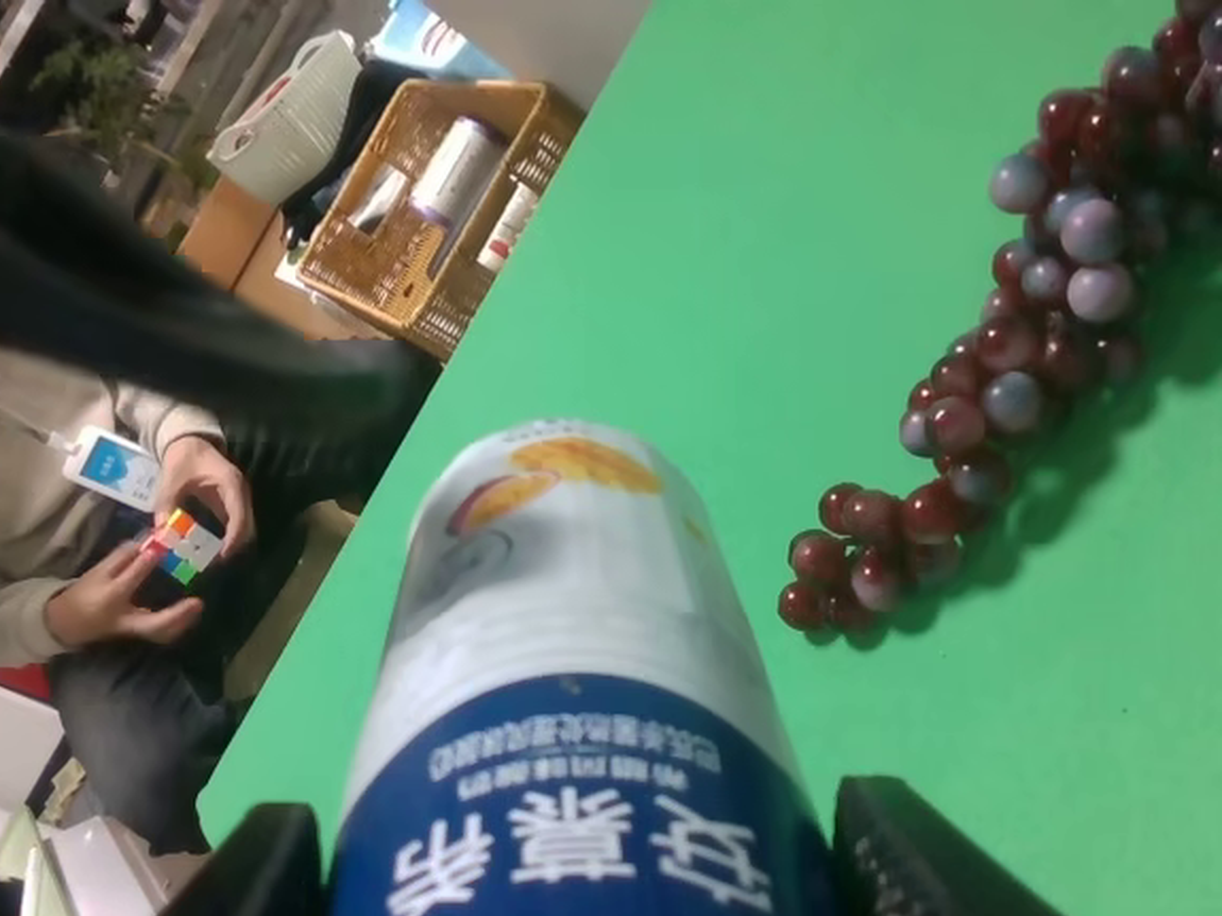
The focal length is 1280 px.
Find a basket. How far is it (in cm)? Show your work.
Pixel: (279, 143)
Endpoints: (240, 184), (358, 59)
Apparent size = √((358 - 240)² + (184 - 59)²) = 172 px
Real size ≈ 19.1 cm
Depth = focal length × real size / apparent size = 1280 × 19.1 / 172 = 142.1 cm
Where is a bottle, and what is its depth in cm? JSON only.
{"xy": [581, 834], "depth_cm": 9.0}
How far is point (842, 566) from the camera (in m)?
0.427
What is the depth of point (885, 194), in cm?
52.7
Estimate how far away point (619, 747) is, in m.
0.099
